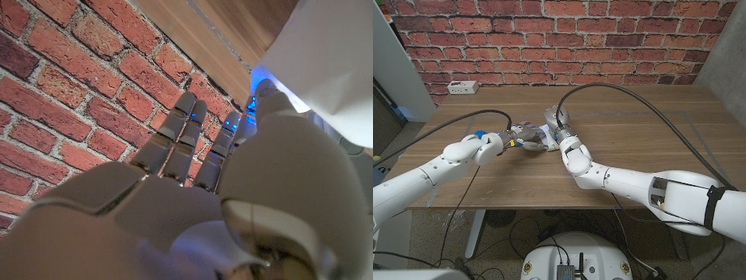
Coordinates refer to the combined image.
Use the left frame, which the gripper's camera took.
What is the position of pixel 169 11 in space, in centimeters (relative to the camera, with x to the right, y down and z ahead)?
(-2.4, -18.7, 28.6)

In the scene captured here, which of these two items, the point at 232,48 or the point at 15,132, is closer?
the point at 232,48

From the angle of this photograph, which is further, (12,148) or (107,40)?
(12,148)

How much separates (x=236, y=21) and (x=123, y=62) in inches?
14.04

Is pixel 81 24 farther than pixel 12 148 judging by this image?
No

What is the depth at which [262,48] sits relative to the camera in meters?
0.17

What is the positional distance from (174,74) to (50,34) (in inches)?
10.36

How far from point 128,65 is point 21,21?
7.77 inches

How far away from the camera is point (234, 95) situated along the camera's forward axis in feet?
1.54

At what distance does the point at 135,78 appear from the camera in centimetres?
47.2

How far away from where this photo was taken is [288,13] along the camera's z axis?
0.360 feet

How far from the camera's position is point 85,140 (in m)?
0.51

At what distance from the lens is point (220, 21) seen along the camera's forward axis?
0.19 meters

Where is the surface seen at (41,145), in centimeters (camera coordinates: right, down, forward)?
(-35.4, 1.5, 49.4)

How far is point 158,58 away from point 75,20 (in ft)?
0.57

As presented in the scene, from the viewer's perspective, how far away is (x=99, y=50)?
44.2cm

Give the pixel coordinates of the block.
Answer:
[256,84]

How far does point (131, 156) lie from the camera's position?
539mm
